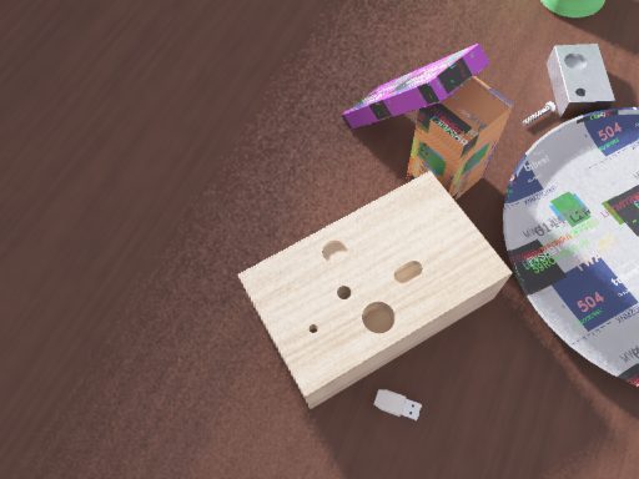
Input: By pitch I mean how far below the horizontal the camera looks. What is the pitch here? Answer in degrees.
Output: 65 degrees.
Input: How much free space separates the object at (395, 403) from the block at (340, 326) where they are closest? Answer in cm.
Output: 1.4 centimetres.
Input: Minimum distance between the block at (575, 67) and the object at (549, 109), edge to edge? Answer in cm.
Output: 0.5 centimetres.
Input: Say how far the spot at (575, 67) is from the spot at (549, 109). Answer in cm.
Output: 4.7 centimetres.
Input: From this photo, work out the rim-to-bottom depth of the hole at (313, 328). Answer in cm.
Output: 1.0 centimetres.
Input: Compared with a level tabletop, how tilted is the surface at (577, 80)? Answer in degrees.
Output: 0 degrees.
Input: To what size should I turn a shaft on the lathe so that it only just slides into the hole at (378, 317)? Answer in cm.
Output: 2.3 centimetres.
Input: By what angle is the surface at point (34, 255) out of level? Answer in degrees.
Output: 0 degrees.
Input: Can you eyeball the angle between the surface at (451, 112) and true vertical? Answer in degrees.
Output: 90 degrees.
